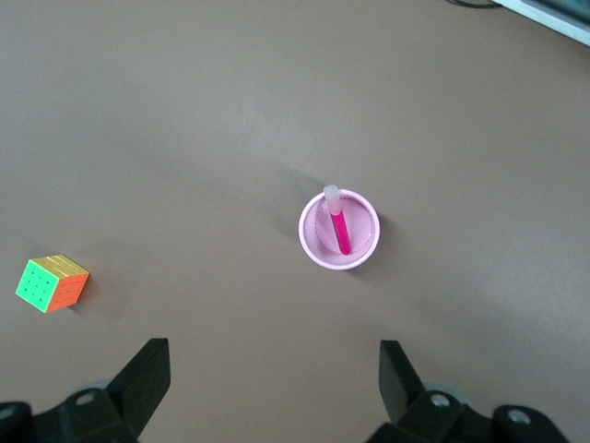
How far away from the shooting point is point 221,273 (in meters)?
0.527

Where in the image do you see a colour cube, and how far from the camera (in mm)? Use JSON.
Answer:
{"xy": [53, 283], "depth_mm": 516}

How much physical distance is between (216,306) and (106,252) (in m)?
0.200

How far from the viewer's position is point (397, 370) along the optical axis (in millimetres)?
123

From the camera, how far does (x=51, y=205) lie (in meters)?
0.577

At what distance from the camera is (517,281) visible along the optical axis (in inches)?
17.78

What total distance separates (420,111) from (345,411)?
0.423 metres

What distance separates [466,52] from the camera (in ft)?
1.483

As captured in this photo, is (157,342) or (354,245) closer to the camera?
(157,342)

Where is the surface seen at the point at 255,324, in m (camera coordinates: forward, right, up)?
(0.520, -0.061, -0.144)

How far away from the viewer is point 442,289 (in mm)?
469

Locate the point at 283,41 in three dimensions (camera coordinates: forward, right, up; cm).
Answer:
(49.5, -2.0, 25.6)

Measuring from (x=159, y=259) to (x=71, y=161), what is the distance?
0.216 meters

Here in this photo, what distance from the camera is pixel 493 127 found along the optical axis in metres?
0.450

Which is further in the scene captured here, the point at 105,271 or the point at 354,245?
the point at 105,271

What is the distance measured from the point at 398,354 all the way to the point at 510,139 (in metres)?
0.420

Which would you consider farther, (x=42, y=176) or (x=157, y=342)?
(x=42, y=176)

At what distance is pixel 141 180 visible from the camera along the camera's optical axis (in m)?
0.545
